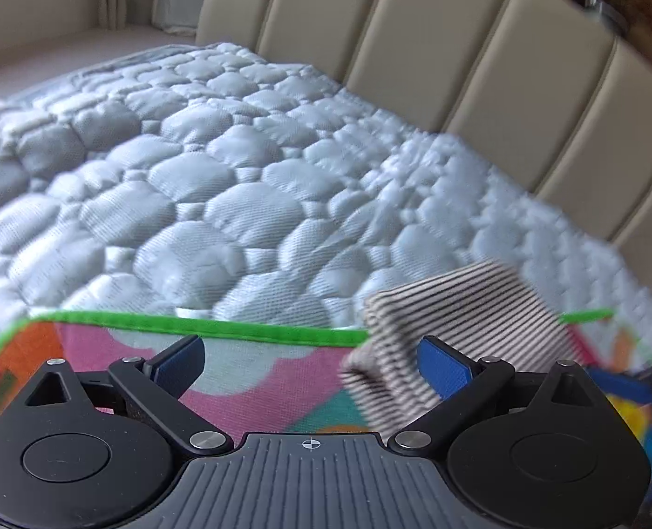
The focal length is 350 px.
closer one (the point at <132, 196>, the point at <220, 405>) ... The point at <220, 405>
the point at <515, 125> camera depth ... 18.0 inches
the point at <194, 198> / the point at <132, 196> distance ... 2.1 inches
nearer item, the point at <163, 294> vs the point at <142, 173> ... The point at <163, 294>
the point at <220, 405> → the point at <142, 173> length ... 8.2 inches
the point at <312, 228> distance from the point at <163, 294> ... 4.9 inches
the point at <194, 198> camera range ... 10.3 inches
